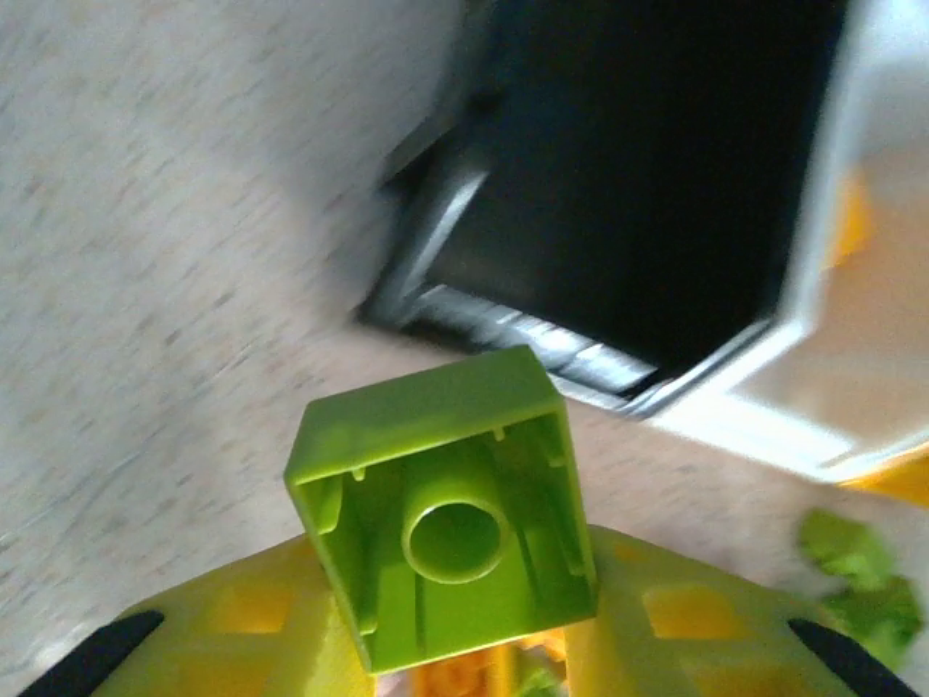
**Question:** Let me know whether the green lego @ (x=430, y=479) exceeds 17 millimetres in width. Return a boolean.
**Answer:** True

